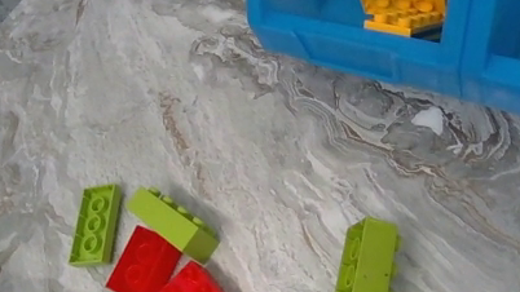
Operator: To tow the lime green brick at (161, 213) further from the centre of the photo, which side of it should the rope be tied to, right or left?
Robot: left
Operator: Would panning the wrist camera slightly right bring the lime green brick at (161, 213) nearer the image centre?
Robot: no
